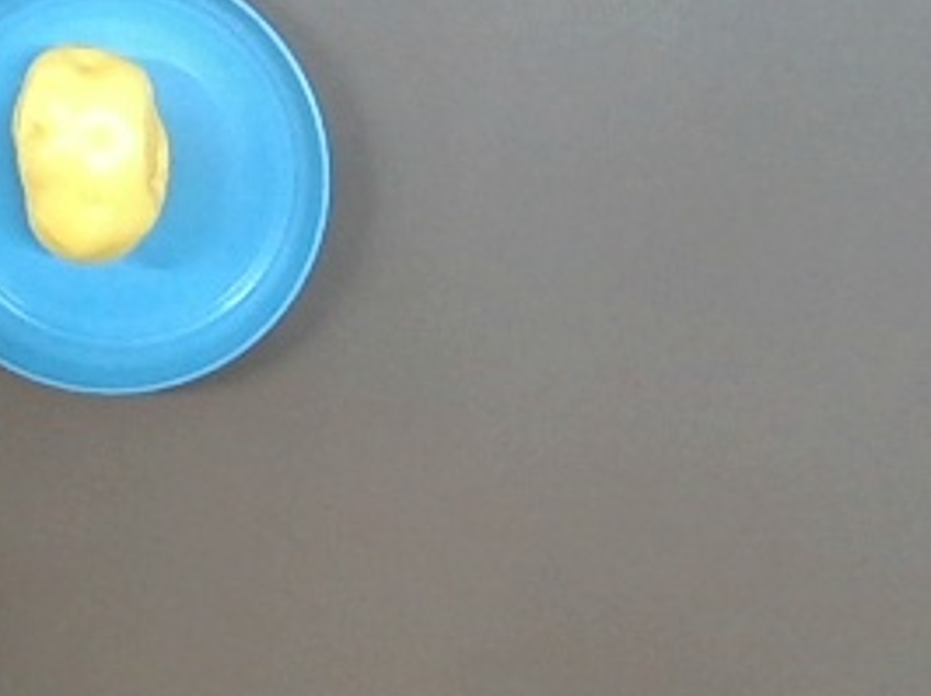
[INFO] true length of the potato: 9.0 centimetres
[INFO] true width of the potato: 6.1 centimetres
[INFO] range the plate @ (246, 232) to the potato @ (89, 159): 8.7 centimetres
